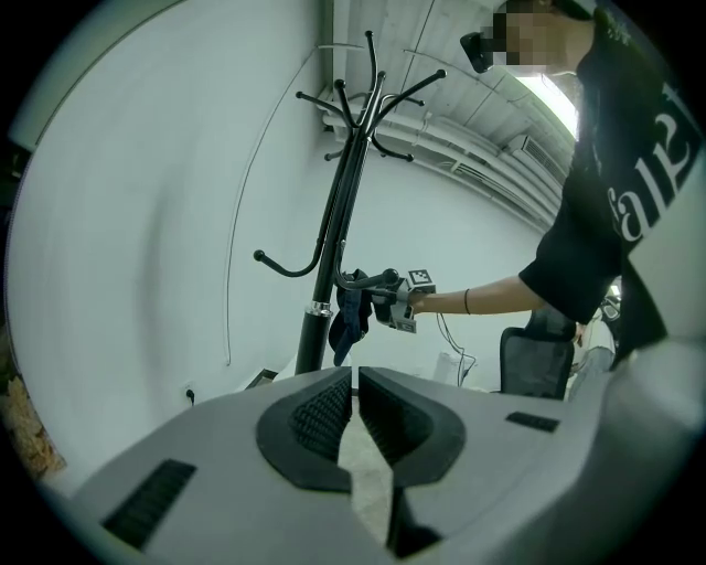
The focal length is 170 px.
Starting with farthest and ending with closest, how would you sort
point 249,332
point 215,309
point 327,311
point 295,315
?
point 295,315, point 249,332, point 215,309, point 327,311

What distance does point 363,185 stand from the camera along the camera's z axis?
60.08 inches

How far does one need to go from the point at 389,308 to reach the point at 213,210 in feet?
2.602

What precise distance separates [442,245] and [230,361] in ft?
6.687

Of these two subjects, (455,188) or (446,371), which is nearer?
(446,371)

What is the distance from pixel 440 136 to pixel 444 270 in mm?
1294

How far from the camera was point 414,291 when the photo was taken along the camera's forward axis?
1.318 feet

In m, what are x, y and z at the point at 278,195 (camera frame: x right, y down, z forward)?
(-0.562, -0.644, 1.091)

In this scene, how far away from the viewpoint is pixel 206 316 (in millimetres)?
629

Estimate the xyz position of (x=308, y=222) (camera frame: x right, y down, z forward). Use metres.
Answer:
(-0.433, -0.568, 1.487)

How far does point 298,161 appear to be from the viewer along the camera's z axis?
1.217 m

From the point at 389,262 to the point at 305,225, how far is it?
873mm

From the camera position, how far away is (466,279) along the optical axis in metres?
1.592

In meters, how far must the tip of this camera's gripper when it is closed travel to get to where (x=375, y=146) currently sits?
0.433

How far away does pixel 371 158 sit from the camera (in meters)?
1.530

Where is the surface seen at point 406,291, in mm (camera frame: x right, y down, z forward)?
(129, 23, 399)

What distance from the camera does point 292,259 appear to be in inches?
58.22

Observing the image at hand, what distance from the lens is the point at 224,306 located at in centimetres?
76.2

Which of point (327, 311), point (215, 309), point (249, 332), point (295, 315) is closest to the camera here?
point (327, 311)

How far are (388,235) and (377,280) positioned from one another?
1.438 m

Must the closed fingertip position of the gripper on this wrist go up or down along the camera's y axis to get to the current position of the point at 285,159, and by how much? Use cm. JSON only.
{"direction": "up", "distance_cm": 94.8}

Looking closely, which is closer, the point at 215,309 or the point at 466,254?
the point at 215,309

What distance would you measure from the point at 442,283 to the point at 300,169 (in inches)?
69.53

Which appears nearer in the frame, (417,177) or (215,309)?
(215,309)

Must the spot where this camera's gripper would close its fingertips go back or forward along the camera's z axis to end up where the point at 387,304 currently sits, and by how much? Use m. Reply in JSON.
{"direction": "forward", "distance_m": 0.326}

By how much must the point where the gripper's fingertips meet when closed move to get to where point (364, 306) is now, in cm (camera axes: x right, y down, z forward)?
(2.2, 1.6, 36.8)

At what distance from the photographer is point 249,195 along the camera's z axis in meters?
0.767
